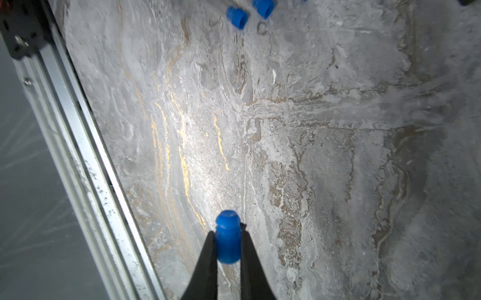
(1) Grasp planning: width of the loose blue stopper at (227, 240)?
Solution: 13 mm
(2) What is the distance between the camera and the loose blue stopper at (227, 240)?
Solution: 85 mm
